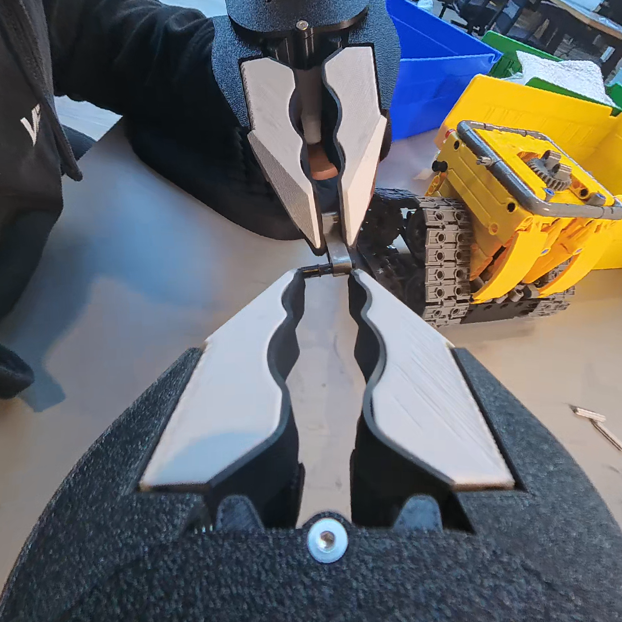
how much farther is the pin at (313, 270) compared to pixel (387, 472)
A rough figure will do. 8 cm
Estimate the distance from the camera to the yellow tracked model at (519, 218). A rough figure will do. 19 cm
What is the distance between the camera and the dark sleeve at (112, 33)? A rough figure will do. 29 cm
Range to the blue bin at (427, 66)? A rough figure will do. 36 cm
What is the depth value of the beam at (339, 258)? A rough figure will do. 15 cm
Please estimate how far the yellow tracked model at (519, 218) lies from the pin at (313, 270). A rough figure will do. 13 cm
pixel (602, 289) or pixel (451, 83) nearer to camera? pixel (602, 289)
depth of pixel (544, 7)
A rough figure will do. 268 cm
